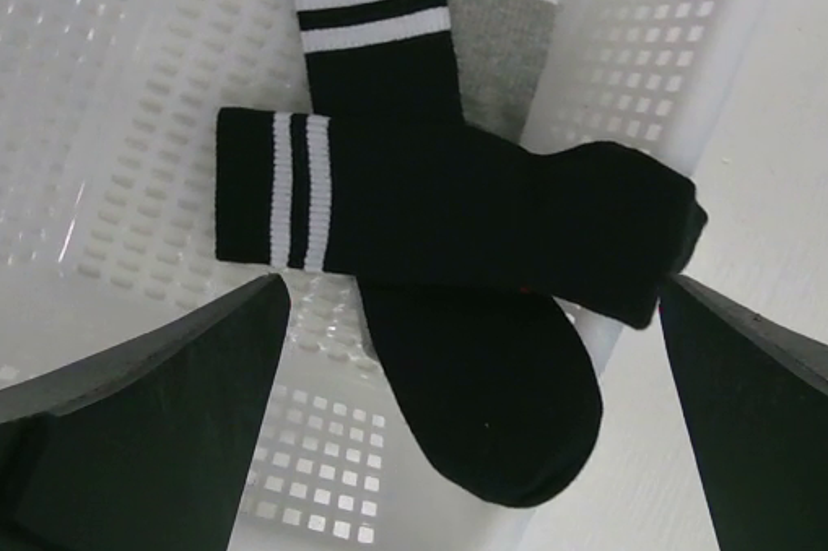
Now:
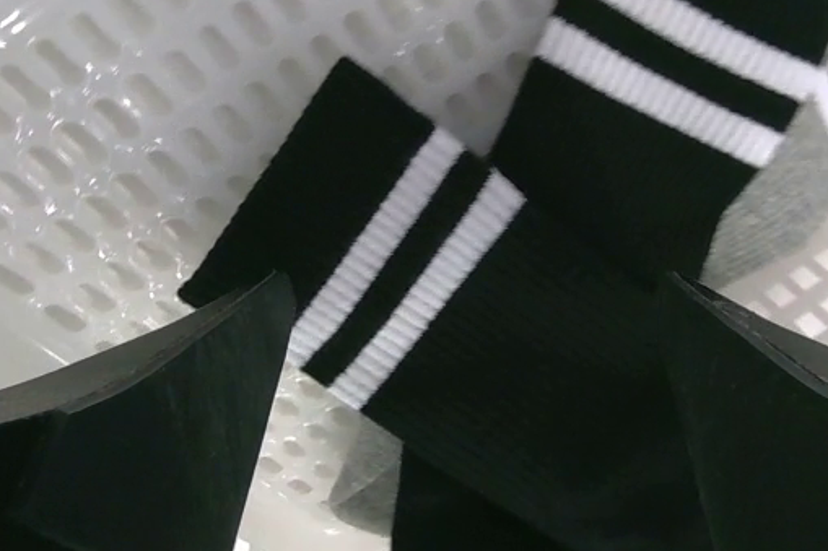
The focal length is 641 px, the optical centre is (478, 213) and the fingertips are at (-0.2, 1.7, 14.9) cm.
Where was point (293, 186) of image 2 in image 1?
[233, 177]
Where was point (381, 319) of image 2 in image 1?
[306, 217]
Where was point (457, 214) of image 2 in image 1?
[304, 143]
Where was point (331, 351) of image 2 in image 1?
[294, 249]
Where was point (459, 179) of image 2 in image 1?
[296, 128]
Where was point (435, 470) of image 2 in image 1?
[382, 286]
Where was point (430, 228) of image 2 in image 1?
[299, 158]
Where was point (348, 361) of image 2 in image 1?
[305, 250]
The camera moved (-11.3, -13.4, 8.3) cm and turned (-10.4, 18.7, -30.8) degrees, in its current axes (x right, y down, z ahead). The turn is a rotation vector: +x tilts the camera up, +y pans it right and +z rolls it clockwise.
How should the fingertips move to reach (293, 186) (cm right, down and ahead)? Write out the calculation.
Match in image 1: (233, 177)
Lens distortion: small
With the camera's turn undone = (233, 177) rotated by (10.4, -18.7, 30.8) degrees = (45, -175)
Disparity in y = -175 - 186 = -361 px
Pixels from centre = -175 - 213 = -388 px
Depth = (focal length · move down - pixels from centre · move ahead) / disparity = (641 · (-13.4) - (-388) · 8.3) / (-361) = (-8589.4 - (-3220.4)) / (-361) = -5369 / (-361) = 14.9 cm
Right of the camera = (x - centre x) · depth / focal length = (293 - 478) · 14.9 / 641 = -4.3 cm
Down from the camera = (y - centre y) · depth / focal length = (186 - 213) · 14.9 / 641 = -0.6 cm
Offset = (right, down, depth) - fingertips = (-4.3, -0.6, 14.9) - (-0.2, 1.7, 14.9) = (-4.1, -2.3, 0.0) cm
Between the fingers? no
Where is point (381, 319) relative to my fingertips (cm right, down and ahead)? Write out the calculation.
Match in image 1: (306, 217)
Lens distortion: small
With the camera's turn undone = (306, 217) rotated by (10.4, -18.7, 30.8) degrees = (114, -73)
Disparity in y = -73 - 319 = -392 px
Pixels from centre = -73 - 213 = -286 px
Depth = (focal length · move down - pixels from centre · move ahead) / disparity = (641 · (-13.4) - (-286) · 8.3) / (-392) = (-8589.4 - (-2373.8)) / (-392) = -6215.6 / (-392) = 15.9 cm
Right of the camera = (x - centre x) · depth / focal length = (381 - 478) · 15.9 / 641 = -2.4 cm
Down from the camera = (y - centre y) · depth / focal length = (319 - 213) · 15.9 / 641 = 2.6 cm
Offset = (right, down, depth) - fingertips = (-2.4, 2.6, 15.9) - (-0.2, 1.7, 14.9) = (-2.2, 0.9, 1.0) cm
Between the fingers? maybe
